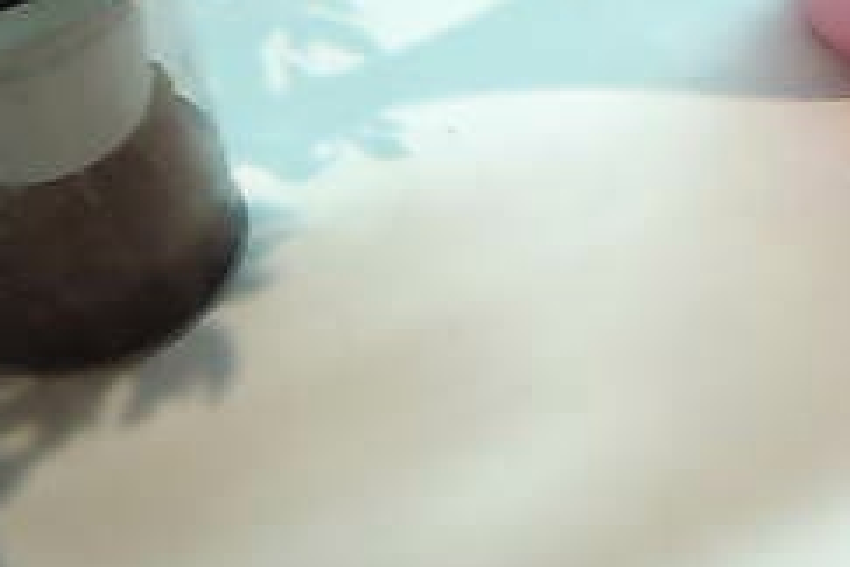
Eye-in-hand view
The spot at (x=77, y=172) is 3 inches above the table.
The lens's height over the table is 16 inches.
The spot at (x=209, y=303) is 0 inches above the table.
